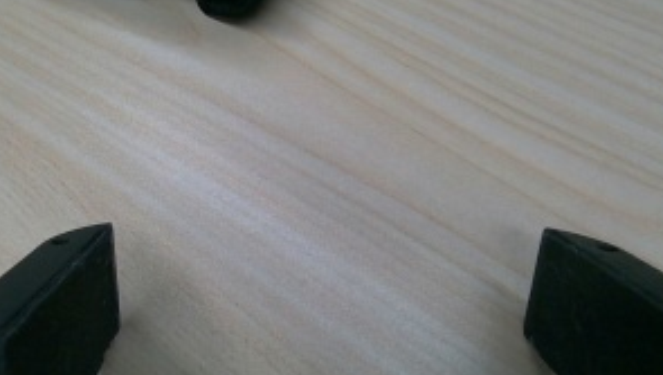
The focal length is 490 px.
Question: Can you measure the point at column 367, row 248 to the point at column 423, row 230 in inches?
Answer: About 0.6 inches

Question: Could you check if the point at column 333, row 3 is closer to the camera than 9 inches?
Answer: Yes

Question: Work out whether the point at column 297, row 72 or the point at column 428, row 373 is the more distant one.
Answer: The point at column 297, row 72

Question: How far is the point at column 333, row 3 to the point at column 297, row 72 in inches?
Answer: About 1.2 inches

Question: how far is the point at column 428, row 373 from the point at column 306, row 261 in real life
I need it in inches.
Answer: About 1.3 inches

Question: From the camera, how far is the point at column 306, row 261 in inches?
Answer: About 4.3 inches

